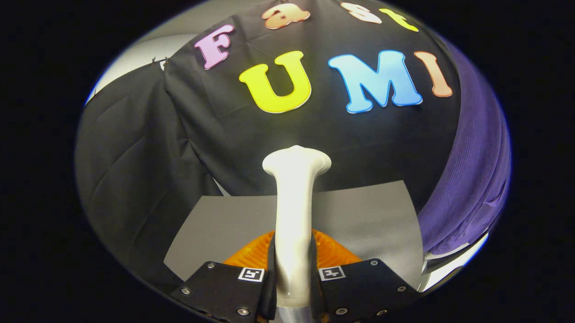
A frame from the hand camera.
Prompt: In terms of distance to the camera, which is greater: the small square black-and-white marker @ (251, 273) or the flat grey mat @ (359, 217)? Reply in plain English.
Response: My answer is the flat grey mat.

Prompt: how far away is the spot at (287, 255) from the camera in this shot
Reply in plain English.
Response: The depth is 9.4cm.

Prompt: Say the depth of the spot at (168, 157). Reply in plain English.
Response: Somewhere near 66.1cm.

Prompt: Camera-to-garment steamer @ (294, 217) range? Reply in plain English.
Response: I'd estimate 12.1cm.

